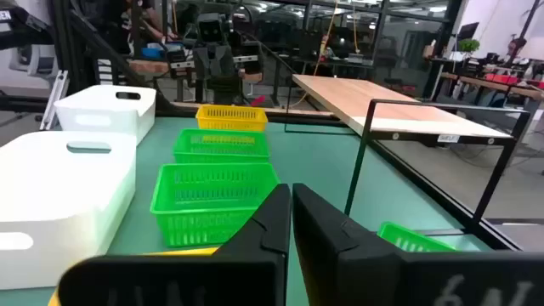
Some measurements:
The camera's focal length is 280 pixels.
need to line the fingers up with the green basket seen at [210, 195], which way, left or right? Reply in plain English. To reach the green basket seen at [210, 195], the hand has to go left.
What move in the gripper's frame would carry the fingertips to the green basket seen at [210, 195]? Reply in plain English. Using the gripper's own axes, the move from the fingertips to the green basket seen at [210, 195] is 9.7 cm to the left, 14.3 cm down and 25.9 cm forward.
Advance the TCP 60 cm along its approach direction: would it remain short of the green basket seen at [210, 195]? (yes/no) No
